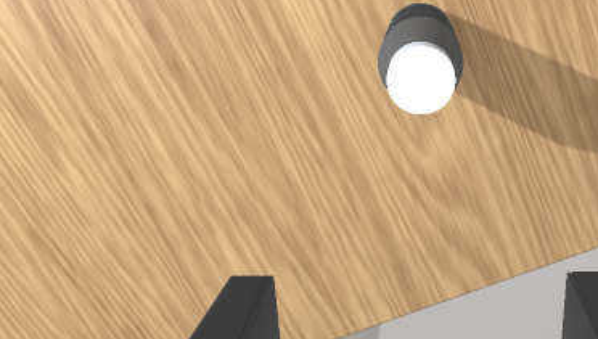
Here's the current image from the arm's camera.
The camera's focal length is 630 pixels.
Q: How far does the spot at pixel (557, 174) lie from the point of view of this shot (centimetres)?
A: 40.6cm
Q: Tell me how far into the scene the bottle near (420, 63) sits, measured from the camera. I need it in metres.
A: 0.266m
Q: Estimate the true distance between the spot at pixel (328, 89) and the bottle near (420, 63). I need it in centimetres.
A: 15.4cm
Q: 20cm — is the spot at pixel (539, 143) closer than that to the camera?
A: No
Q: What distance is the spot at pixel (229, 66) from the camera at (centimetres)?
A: 42.4cm
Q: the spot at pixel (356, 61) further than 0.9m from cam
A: No
